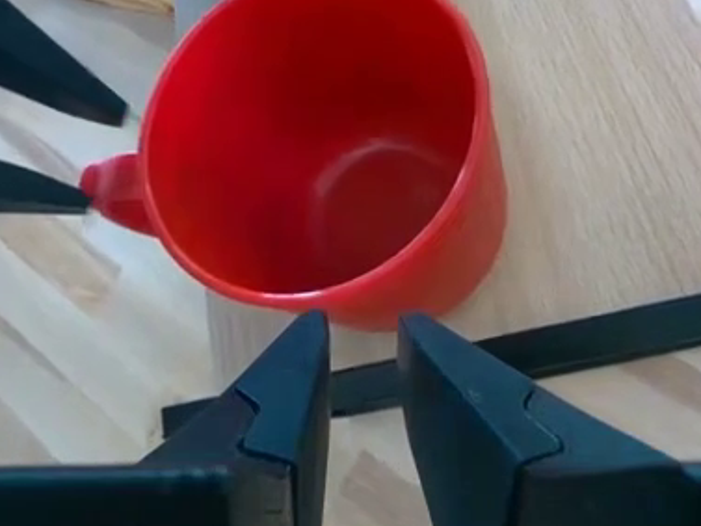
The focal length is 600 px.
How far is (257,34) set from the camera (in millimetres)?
161

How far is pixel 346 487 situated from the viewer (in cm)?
35.0

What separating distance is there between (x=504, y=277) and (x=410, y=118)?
0.061 metres

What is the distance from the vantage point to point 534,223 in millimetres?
204

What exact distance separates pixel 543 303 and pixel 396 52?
92mm

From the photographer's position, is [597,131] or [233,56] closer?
[233,56]

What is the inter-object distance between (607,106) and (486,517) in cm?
17.1

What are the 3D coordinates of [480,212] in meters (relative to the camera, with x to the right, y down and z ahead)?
(0.032, -0.013, 0.151)

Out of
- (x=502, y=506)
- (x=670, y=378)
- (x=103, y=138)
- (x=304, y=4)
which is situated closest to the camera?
(x=502, y=506)

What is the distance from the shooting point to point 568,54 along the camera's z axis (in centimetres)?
21.2

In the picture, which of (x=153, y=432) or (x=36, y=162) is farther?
(x=36, y=162)

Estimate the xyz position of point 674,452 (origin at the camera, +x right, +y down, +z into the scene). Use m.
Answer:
(0.157, 0.092, 0.304)

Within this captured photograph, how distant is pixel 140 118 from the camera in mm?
456

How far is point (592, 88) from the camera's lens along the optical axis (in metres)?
0.207

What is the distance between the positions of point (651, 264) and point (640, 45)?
0.249 feet

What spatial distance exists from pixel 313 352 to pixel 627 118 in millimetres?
163

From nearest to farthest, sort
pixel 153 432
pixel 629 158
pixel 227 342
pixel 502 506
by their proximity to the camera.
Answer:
pixel 502 506, pixel 629 158, pixel 227 342, pixel 153 432

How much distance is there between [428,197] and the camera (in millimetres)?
204

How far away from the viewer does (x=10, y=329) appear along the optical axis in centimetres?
45.0

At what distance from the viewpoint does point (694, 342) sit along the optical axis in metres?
0.157

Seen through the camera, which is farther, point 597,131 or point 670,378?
point 670,378

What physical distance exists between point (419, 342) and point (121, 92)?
1.459 feet

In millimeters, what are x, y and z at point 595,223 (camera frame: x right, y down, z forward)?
(79, -13, 198)
